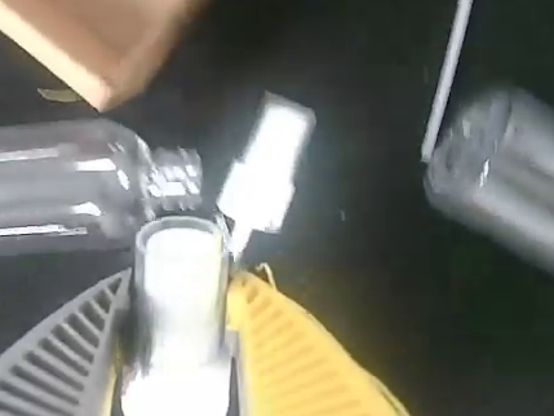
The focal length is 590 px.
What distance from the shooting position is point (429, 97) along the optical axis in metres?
0.22

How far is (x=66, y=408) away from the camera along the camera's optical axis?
0.296 ft

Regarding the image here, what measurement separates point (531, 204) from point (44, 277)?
0.624 ft

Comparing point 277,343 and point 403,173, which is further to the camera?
point 403,173

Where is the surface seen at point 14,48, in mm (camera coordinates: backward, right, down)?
(-214, -100, -61)

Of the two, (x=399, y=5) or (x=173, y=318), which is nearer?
(x=173, y=318)

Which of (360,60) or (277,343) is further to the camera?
(360,60)

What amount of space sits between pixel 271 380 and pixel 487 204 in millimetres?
149

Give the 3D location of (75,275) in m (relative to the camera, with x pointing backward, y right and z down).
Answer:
(-0.235, -0.083, 0.028)

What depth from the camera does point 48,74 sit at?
217 millimetres

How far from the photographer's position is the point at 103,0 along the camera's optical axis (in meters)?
0.21

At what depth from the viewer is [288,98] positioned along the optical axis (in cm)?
21.8

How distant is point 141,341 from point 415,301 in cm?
13.9

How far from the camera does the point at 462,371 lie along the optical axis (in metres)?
0.24

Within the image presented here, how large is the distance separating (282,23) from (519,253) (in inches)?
4.82

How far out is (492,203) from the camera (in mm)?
226

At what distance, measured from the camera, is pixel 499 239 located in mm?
229

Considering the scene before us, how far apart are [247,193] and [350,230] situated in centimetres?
4.2

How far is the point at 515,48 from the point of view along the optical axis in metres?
0.21

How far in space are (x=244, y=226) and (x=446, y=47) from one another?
97 millimetres

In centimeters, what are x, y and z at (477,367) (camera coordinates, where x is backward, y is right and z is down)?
(-24.2, 7.8, 6.2)
